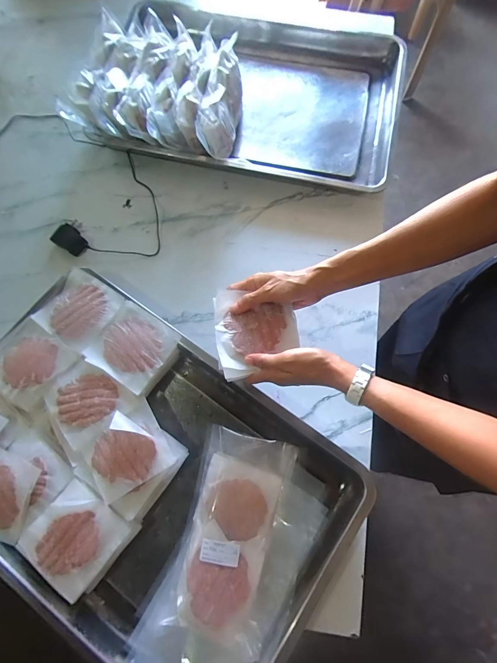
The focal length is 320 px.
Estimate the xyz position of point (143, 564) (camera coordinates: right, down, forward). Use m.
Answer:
(-0.149, 0.329, 0.450)

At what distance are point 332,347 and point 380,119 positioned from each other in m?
0.512

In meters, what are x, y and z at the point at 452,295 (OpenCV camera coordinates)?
(0.274, -0.049, 0.429)

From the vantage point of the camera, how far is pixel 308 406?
1.697 ft

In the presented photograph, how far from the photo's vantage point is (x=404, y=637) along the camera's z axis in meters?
1.009

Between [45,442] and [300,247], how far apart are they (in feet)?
1.704

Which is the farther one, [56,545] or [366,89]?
[366,89]

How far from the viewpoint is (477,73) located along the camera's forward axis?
1.474m

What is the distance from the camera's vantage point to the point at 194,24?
0.740m

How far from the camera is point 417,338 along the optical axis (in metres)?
0.463

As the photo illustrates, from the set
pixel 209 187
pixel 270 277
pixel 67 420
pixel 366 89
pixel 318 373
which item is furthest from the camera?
pixel 366 89

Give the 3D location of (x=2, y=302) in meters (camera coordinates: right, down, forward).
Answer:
(-0.429, -0.050, 0.557)

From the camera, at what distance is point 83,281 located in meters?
0.519

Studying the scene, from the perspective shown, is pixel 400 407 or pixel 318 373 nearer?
pixel 400 407

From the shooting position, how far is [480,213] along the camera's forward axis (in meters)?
0.325

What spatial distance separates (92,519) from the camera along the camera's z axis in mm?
432

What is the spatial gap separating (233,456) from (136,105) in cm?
60.6

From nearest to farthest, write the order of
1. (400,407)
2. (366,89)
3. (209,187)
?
(400,407), (209,187), (366,89)

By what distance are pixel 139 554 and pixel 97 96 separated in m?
0.721

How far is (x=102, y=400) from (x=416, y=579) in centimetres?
121.2

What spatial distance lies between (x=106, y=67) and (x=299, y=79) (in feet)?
1.284

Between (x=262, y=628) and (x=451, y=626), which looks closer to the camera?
(x=262, y=628)

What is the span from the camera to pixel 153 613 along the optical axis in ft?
1.388
